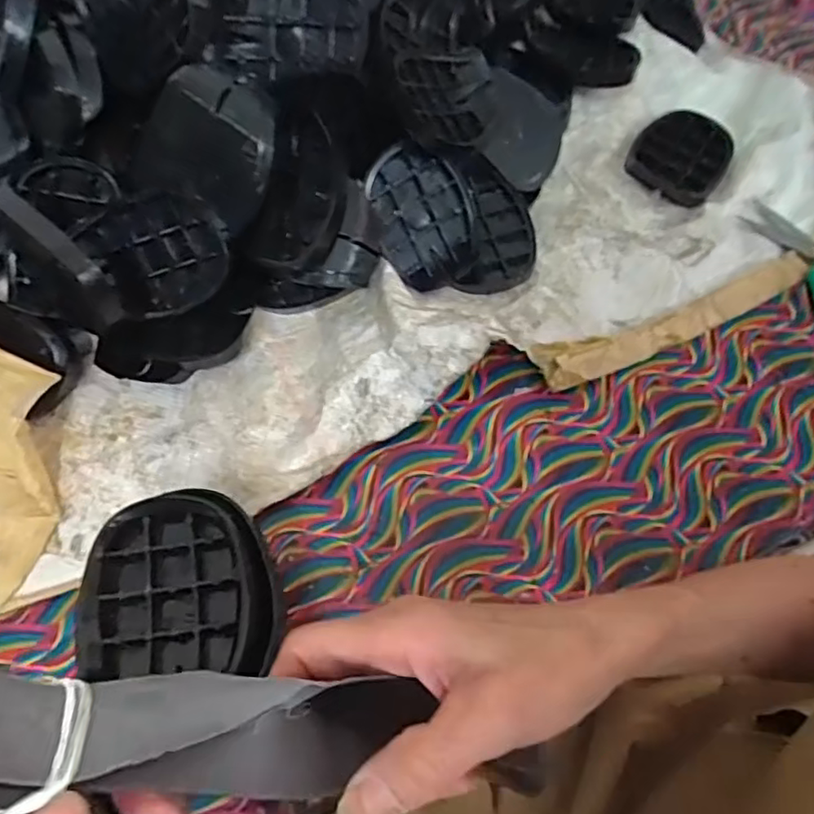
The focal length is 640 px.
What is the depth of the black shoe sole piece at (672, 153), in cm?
60.8
